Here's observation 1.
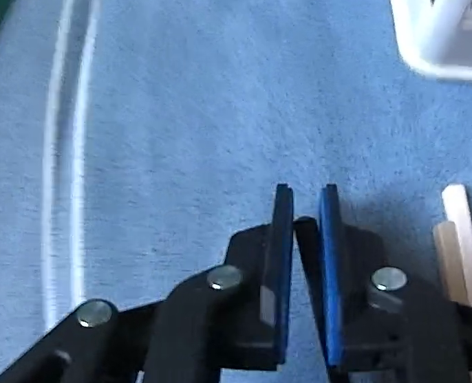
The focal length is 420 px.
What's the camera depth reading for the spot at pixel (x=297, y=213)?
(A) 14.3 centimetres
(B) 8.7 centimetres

A

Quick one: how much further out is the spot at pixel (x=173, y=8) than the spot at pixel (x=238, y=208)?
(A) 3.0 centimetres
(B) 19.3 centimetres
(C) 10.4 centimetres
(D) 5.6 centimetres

A

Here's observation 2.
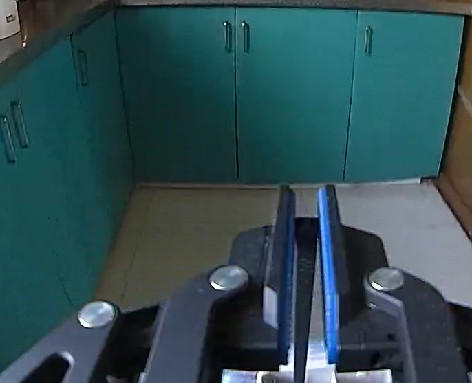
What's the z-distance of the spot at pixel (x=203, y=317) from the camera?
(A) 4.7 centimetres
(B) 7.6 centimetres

B

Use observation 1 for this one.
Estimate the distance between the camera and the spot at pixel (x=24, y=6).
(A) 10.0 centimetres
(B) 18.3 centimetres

B

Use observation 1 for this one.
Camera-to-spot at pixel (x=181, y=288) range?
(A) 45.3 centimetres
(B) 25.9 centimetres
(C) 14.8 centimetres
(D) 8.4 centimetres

D

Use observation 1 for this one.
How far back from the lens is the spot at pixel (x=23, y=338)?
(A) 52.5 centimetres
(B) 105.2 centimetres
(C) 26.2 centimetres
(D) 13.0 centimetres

D

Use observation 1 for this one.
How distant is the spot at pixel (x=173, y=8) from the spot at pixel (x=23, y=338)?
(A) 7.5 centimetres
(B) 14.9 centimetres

B

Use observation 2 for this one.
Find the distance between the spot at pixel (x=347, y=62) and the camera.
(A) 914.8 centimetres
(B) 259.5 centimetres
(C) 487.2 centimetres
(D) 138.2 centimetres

D

